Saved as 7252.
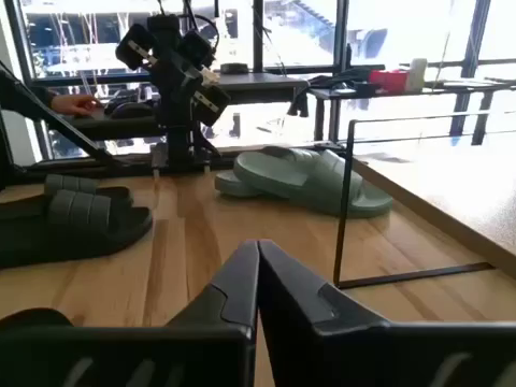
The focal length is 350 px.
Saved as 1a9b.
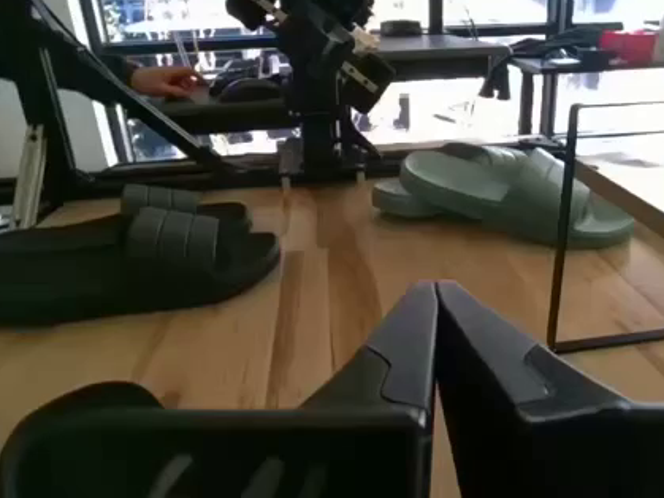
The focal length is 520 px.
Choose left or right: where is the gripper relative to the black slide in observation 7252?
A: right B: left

A

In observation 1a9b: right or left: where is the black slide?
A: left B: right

A

